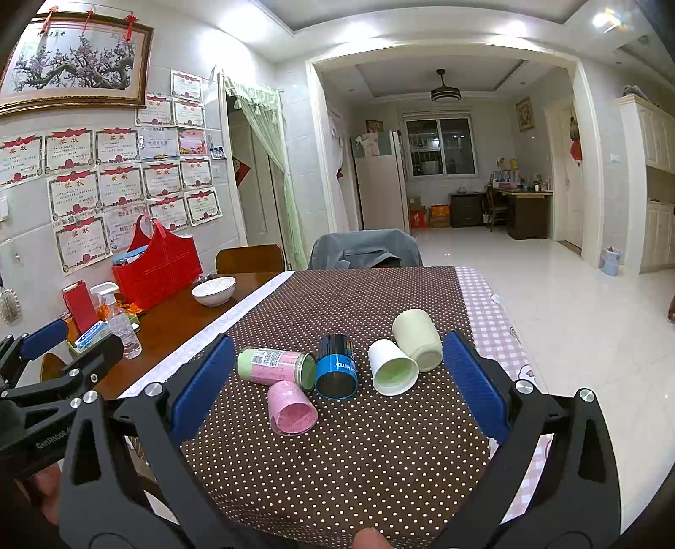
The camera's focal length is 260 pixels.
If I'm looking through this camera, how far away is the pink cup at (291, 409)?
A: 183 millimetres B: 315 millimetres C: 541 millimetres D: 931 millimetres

B

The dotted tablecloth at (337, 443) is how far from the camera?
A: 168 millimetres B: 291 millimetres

B

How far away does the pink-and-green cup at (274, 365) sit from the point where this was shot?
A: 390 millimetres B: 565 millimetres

A

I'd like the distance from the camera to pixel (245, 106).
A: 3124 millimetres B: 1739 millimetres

B

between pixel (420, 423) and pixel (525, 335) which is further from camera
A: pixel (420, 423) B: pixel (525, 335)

B

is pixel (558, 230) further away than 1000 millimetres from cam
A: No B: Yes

B

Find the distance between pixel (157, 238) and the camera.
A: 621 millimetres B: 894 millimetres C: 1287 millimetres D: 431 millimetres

B

